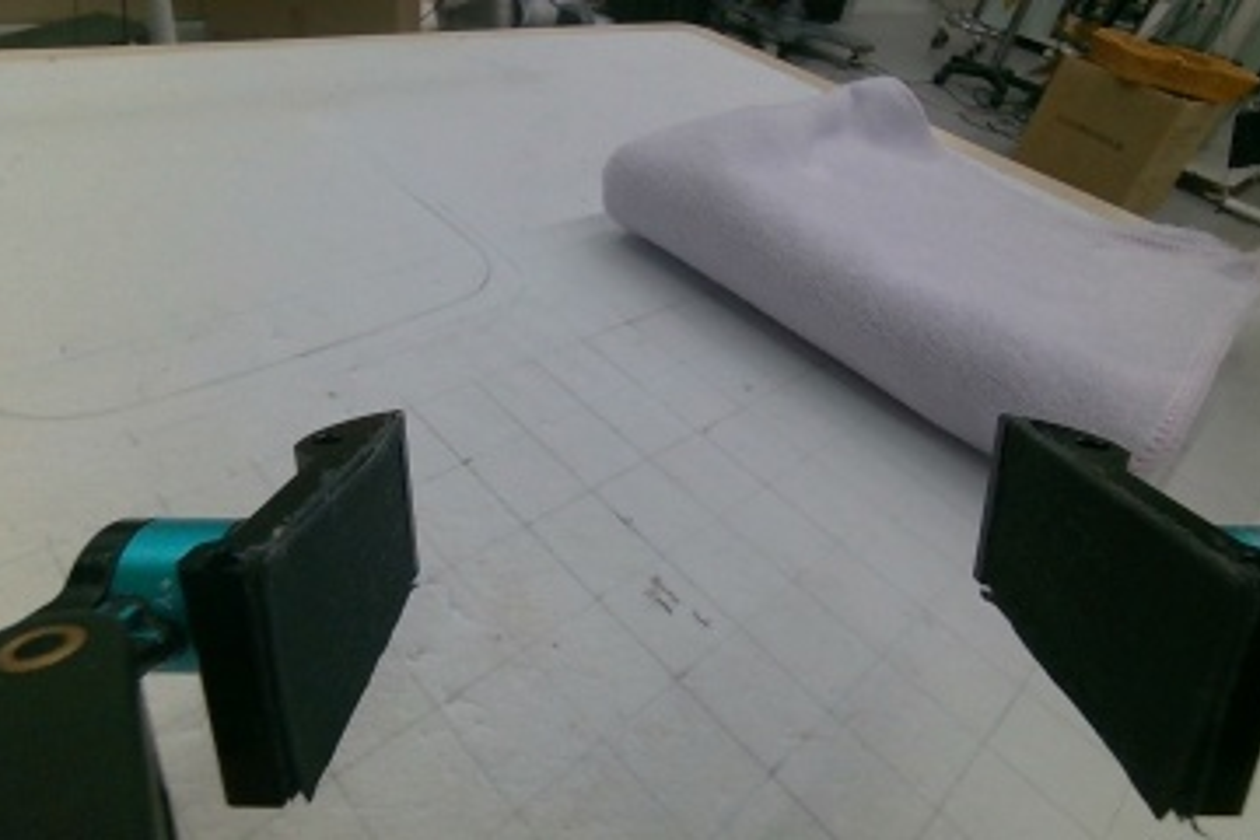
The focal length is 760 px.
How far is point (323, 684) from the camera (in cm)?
7.1
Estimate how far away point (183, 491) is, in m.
0.160
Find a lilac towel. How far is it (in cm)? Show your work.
Location: (1002, 306)
Edge pixels: (661, 133), (1205, 390)
Size in the image = sqrt((1205 - 661)^2 + (390 - 133)^2) = 602 px
Real size ≈ 17.7 cm
Distance from the camera = focal length * real size / size in the image = 760 * 17.7 / 602 = 22.3 cm
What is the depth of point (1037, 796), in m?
0.144
